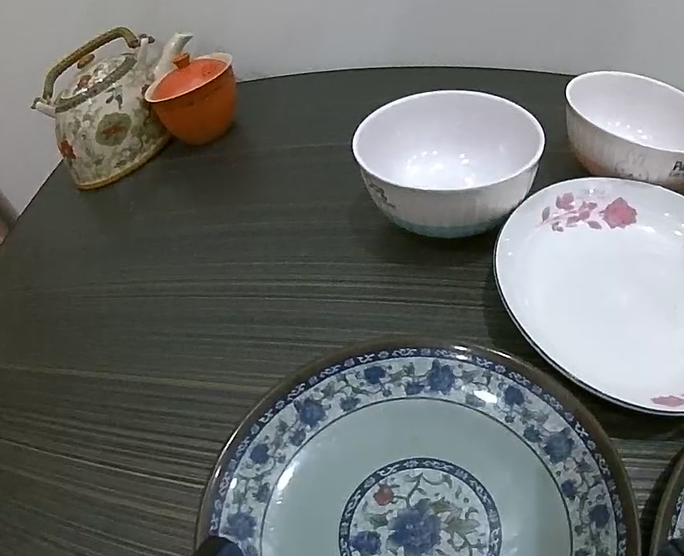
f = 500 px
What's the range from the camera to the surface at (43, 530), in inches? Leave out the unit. 9.4
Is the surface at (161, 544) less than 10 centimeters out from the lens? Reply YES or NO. NO
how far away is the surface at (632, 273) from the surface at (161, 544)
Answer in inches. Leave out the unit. 12.0
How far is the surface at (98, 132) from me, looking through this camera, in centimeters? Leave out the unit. 42.3
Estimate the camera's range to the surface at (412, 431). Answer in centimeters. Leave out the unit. 22.6
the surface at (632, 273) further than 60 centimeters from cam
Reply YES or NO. NO
